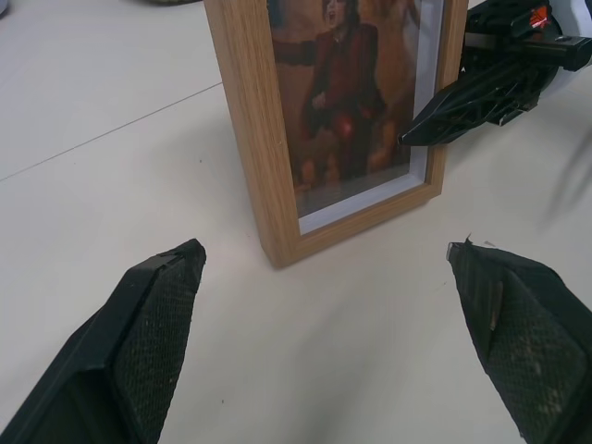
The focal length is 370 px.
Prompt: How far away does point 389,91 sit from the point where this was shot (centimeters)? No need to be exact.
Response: 18

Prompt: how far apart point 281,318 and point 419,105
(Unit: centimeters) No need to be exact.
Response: 13

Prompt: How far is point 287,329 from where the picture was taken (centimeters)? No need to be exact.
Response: 17

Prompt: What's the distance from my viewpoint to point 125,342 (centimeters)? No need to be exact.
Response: 6

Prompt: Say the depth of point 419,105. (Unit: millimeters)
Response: 189

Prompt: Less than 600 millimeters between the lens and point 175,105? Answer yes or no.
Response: yes

